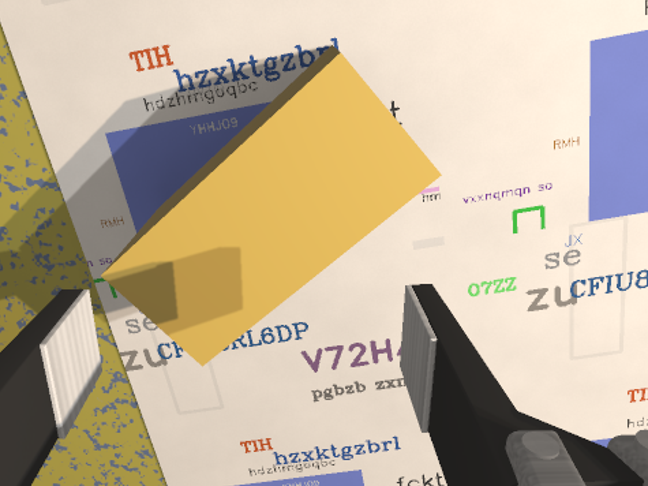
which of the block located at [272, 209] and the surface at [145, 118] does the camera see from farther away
The surface at [145, 118]
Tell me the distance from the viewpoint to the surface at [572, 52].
About 239 millimeters
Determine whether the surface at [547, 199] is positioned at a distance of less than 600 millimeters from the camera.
Yes
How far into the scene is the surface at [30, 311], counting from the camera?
About 283 millimeters
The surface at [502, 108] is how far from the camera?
About 247 millimeters
